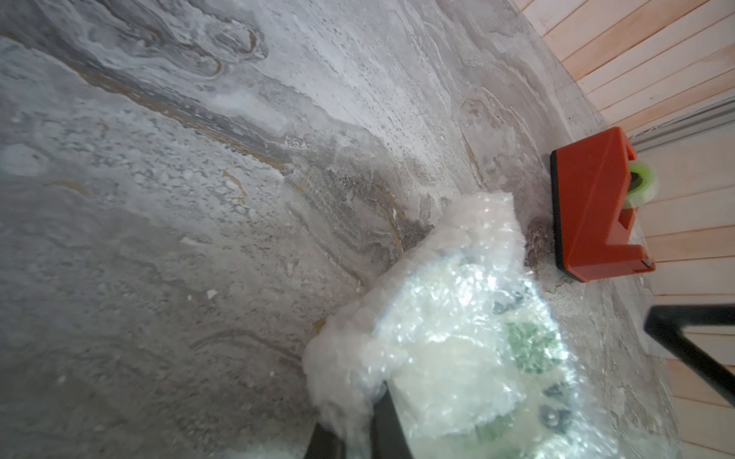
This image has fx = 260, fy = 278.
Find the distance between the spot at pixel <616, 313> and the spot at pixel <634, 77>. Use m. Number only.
0.41
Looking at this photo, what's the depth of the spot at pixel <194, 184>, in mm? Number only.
109
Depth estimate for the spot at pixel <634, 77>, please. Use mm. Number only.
466
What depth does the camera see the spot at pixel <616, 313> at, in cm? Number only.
37
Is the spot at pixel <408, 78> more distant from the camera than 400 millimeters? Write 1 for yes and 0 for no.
0
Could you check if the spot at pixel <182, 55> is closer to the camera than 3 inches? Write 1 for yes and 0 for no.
0
